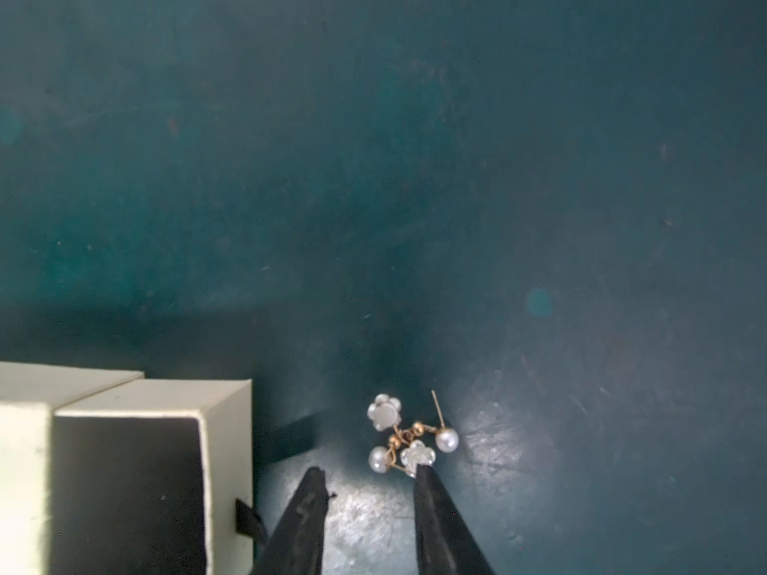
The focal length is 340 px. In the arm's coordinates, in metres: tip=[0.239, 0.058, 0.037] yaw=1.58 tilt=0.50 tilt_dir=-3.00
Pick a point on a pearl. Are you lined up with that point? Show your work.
Pearl: at (445, 439)
Going straight down, the gripper lands at: (363, 447)
Offset right in the picture ≈ 0.029 m
Offset up in the picture ≈ 0.005 m
Picture right, in the arm's axes = (cos(yaw), sin(yaw)) = (cos(1.58), sin(1.58)) = (-0.009, 1.000)
Picture up, in the arm's axes = (-sin(yaw), cos(yaw)) = (-1.000, -0.009)
Move = offset right * picture right + offset up * picture up = 0.029 * (-0.009, 1.000) + 0.005 * (-1.000, -0.009) = (-0.005, 0.029) m
Target = tip + move = (0.239, 0.058) + (-0.005, 0.029) = (0.234, 0.087) m
Distance to move = sqrt((-0.005)^2 + 0.029^2) = 0.029 m
Lined up (within 0.02 m)? 0.029 >= 0.02, so no
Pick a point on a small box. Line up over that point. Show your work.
Small box: at (59, 483)
Going straight down, the gripper lands at: (363, 447)
Offset right in the picture ≈ -0.081 m
Offset up in the picture ≈ 0.003 m
Picture right, in the arm's axes = (cos(yaw), sin(yaw)) = (cos(1.58), sin(1.58)) = (-0.009, 1.000)
Picture up, in the arm's axes = (-sin(yaw), cos(yaw)) = (-1.000, -0.009)
Move = offset right * picture right + offset up * picture up = -0.081 * (-0.009, 1.000) + 0.003 * (-1.000, -0.009) = (-0.002, -0.081) m
Target = tip + move = (0.239, 0.058) + (-0.002, -0.081) = (0.237, -0.023) m
Distance to move = sqrt((-0.002)^2 + (-0.081)^2) = 0.081 m
Lined up already (within 0.02 m)? 0.081 >= 0.02, so no
